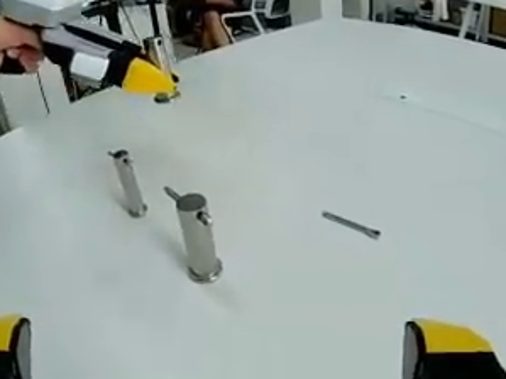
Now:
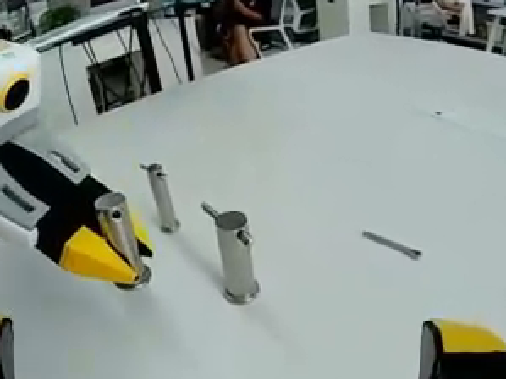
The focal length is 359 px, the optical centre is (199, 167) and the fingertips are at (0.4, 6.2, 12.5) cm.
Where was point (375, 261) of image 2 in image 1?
[336, 241]
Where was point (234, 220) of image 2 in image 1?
[194, 202]
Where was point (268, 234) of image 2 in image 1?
[230, 215]
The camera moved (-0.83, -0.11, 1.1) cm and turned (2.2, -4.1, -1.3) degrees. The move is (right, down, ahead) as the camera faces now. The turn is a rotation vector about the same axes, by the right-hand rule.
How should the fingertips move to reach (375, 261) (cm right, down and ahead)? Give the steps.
Same point in image 1: (336, 241)
Lens distortion: too large to triangulate
Depth ~ 23.9 cm
Right of the camera ~ 13.1 cm
Down from the camera ~ 7.0 cm
Offset = (right, down, depth) - fingertips = (13.1, 7.0, 23.9) - (0.4, 6.2, 12.5) = (12.7, 0.8, 11.4) cm
Between the fingers? no
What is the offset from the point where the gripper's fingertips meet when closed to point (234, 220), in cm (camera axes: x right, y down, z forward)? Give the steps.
Same point in image 1: (194, 202)
Lens distortion: small
Corrected for the turn = (194, 202) rotated by (-2.2, 4.1, 1.3) degrees = (219, 216)
Disparity in x = 219 - 234 = -15 px
Pixels from centre = 219 - 199 = 20 px
Depth = (focal length * move right - pixels from centre * move ahead) / disparity = (359 * (-0.83) - 20 * 1.1) / (-15) = (-297.97 - 22) / (-15) = -319.97 / (-15) = 21.3 cm
Right of the camera = (x - centre x) * depth / focal length = (234 - 199) * 21.3 / 359 = 2.1 cm
Down from the camera = (y - centre y) * depth / focal length = (220 - 167) * 21.3 / 359 = 3.1 cm
Offset = (right, down, depth) - fingertips = (2.1, 3.1, 21.3) - (0.4, 6.2, 12.5) = (1.7, -3.1, 8.8) cm
Between the fingers? no
